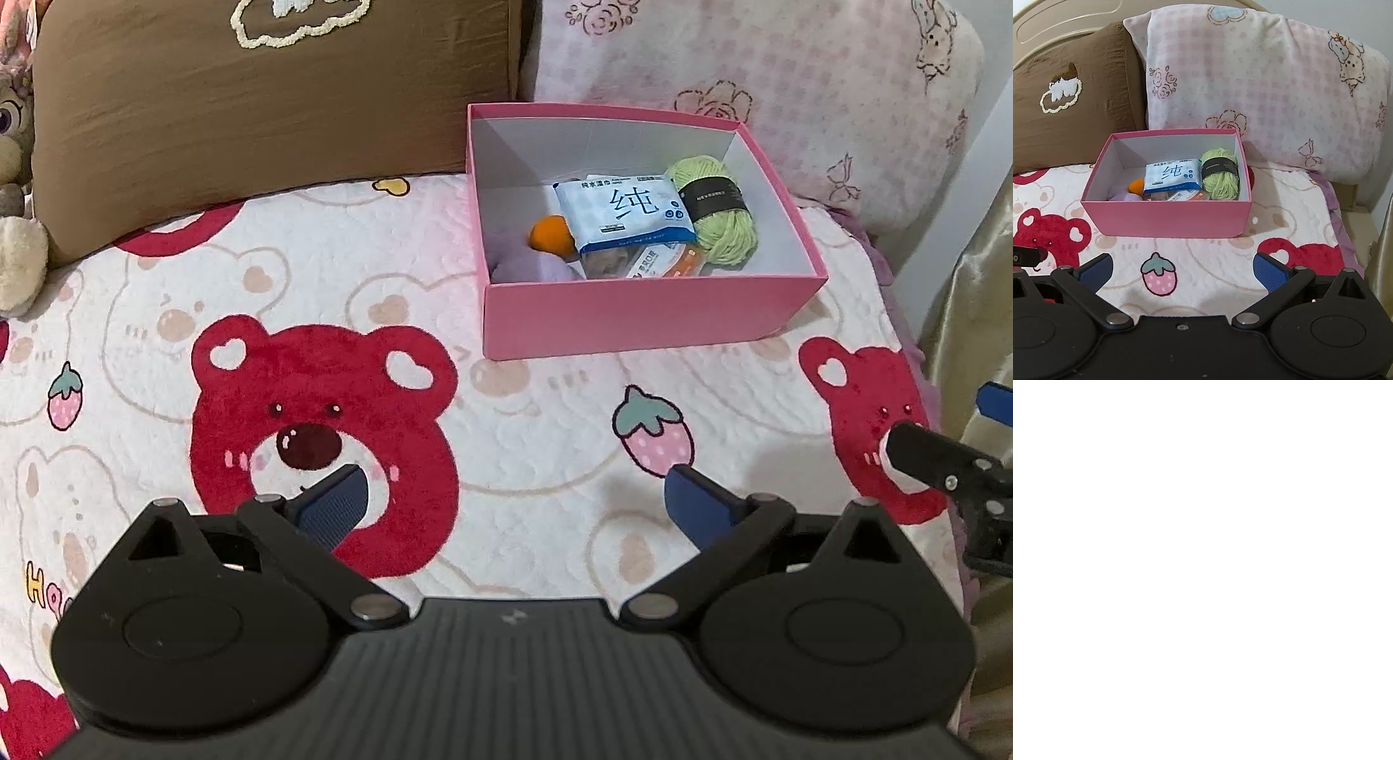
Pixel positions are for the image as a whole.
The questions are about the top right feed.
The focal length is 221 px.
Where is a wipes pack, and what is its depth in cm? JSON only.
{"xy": [1172, 175], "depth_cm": 43.7}
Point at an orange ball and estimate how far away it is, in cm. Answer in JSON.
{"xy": [1136, 186], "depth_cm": 45.8}
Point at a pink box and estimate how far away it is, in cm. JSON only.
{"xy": [1167, 217], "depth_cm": 36.6}
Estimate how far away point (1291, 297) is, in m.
0.066
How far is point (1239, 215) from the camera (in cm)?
35.0
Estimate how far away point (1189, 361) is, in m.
0.043
